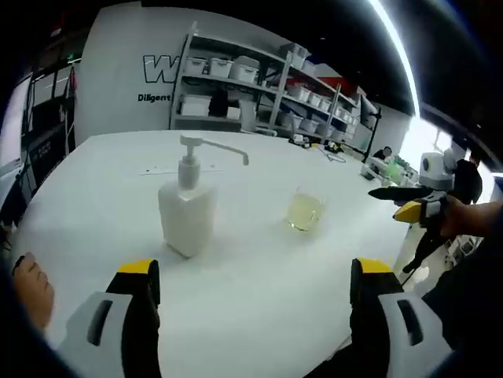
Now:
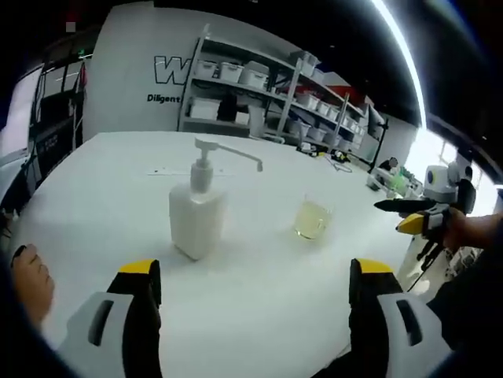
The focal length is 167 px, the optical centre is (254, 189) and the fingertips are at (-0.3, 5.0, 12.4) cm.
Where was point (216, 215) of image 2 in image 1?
[207, 211]
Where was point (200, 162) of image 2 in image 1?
[187, 159]
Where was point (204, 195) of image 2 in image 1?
[191, 191]
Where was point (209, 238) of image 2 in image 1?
[201, 234]
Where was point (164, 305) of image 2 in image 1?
[162, 305]
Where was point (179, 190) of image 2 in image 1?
[168, 188]
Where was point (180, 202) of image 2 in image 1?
[169, 200]
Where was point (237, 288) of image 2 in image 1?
[231, 284]
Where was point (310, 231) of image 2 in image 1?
[303, 223]
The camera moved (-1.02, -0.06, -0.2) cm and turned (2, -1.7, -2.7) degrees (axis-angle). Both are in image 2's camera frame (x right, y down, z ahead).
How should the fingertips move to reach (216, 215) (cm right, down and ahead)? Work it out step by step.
Match in image 1: (207, 211)
Lens distortion: small
Without the rotation = (207, 211) rotated by (-2, 1.7, 2.7) degrees = (211, 215)
Disparity in x = 211 - 216 = -5 px, too small to triangulate
Depth by eye: about 24.1 cm
Right of the camera: about -5.7 cm
Down from the camera: about 3.9 cm
Offset = (right, down, depth) - fingertips = (-5.7, 3.9, 24.1) - (-0.3, 5.0, 12.4) = (-5.4, -1.1, 11.7) cm
Would closing now pinch that exact spot? no
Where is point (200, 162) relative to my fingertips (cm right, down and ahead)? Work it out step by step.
Match in image 1: (187, 159)
Lens distortion: small
Without the rotation = (187, 159) rotated by (-2, 1.7, 2.7) degrees = (194, 162)
Disparity in x = 194 - 200 = -6 px, too small to triangulate
Depth by eye: about 20.5 cm
Right of the camera: about -6.9 cm
Down from the camera: about -3.4 cm
Offset = (right, down, depth) - fingertips = (-6.9, -3.4, 20.5) - (-0.3, 5.0, 12.4) = (-6.6, -8.4, 8.1) cm
Would closing now pinch that exact spot? no
